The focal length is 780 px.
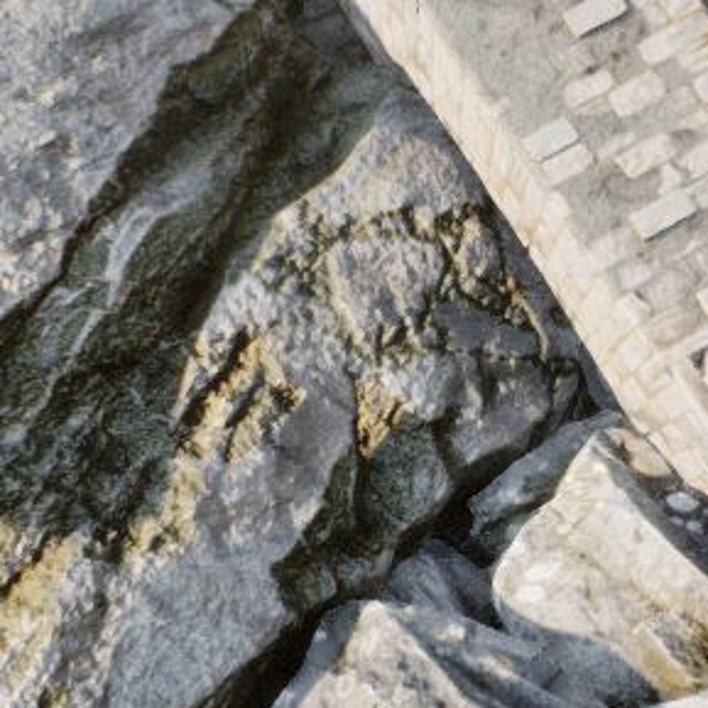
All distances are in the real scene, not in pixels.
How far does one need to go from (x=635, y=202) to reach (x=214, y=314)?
5.13 metres

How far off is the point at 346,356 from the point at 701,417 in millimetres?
4191

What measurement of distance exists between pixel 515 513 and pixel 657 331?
9.57 feet

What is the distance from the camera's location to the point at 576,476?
9601 mm

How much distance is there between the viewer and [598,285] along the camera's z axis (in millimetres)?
9067

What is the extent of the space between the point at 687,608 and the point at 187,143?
854cm

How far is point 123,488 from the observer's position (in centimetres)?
866

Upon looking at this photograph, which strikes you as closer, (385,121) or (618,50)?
(618,50)

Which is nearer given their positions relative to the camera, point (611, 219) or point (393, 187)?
point (611, 219)

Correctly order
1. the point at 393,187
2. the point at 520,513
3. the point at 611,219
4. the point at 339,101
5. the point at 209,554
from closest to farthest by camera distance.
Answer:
the point at 209,554, the point at 611,219, the point at 520,513, the point at 393,187, the point at 339,101

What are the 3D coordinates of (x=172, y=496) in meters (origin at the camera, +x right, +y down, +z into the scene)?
(-1.88, 1.54, 8.49)

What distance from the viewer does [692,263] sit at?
878cm

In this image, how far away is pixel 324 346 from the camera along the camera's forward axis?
9.67 meters

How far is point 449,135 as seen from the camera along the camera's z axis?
11.5 meters

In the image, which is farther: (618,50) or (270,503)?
(618,50)

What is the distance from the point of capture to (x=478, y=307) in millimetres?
10407

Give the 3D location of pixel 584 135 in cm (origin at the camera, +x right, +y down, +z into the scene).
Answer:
(279, -257, 931)

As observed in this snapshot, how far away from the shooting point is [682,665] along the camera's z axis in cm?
740

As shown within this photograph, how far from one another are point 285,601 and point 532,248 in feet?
18.5

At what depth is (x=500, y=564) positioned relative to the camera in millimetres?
9016

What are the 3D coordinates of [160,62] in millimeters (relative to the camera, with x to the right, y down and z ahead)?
(-2480, -3803, 10973)

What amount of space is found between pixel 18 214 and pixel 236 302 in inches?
99.7

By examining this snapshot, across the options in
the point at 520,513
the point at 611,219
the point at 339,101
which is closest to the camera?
the point at 611,219
